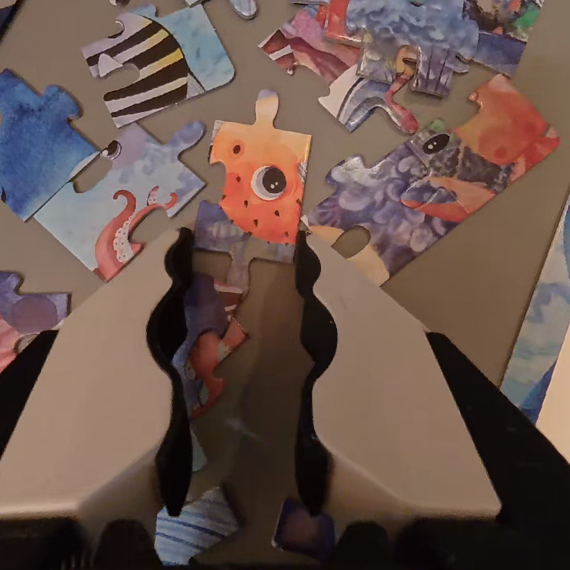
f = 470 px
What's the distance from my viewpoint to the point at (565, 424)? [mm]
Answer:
151 mm.
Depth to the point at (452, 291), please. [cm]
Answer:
Its depth is about 15.6 cm.
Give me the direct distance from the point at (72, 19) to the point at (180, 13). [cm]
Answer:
Around 3.9 cm, point to point.
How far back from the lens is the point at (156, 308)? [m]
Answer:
Somewhere near 0.099 m.
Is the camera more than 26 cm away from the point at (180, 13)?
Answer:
No
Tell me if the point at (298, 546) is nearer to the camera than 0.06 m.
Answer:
No
